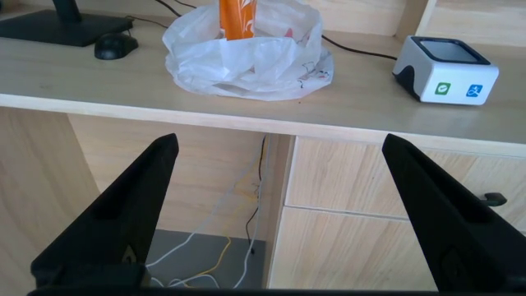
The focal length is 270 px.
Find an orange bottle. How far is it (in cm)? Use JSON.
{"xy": [238, 30], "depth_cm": 44.1}
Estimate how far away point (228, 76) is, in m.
0.293
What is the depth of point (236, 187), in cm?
107.0
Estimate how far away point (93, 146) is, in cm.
102.4
